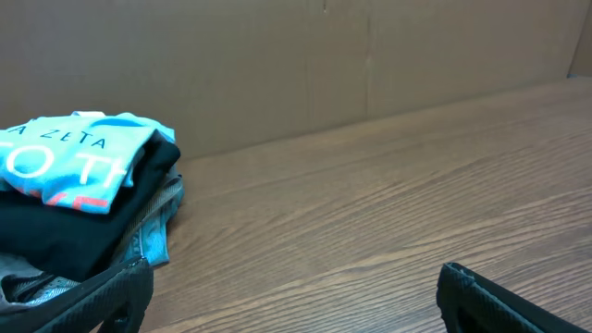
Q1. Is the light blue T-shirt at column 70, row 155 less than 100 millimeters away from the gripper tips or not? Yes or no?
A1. No.

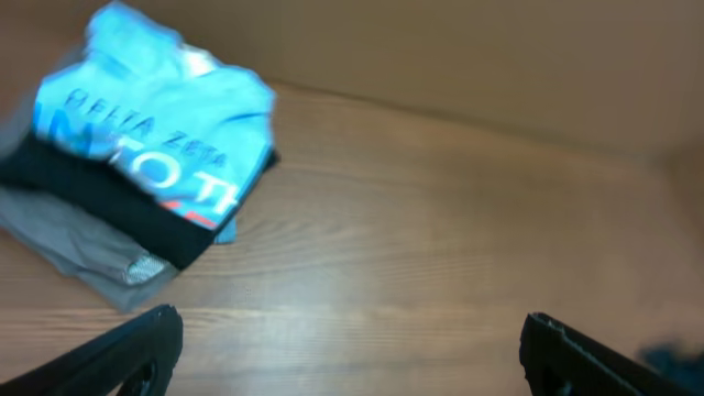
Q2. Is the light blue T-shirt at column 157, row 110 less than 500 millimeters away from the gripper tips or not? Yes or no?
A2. Yes.

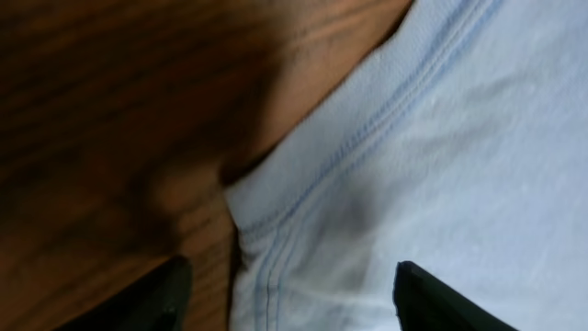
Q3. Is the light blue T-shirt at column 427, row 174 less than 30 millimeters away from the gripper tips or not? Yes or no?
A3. No.

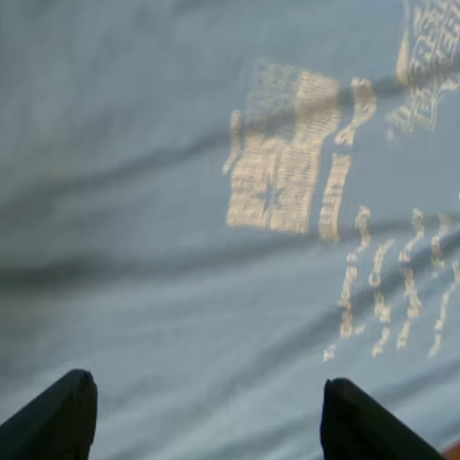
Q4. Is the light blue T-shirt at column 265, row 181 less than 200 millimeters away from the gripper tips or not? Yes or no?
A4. Yes.

